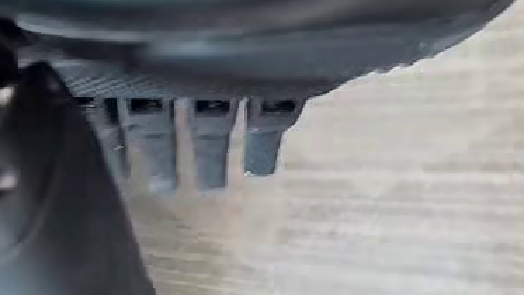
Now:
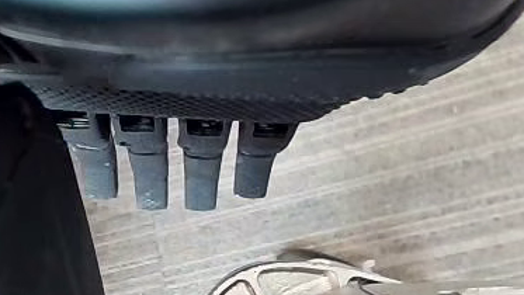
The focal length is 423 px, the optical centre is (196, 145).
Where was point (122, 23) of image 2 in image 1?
on the gripper
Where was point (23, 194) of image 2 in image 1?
on the gripper
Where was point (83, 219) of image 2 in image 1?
on the gripper
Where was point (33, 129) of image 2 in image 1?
on the gripper
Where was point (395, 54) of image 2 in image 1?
on the gripper
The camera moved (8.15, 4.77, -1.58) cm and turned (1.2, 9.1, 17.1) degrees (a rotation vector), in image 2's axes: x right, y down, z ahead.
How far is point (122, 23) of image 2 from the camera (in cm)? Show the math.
In image 1: it moves with the camera, so can't triangulate
Depth by eye ~ 5.6 cm
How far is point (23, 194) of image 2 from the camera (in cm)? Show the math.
In image 1: it moves with the camera, so can't triangulate
Depth by eye ~ 5.2 cm
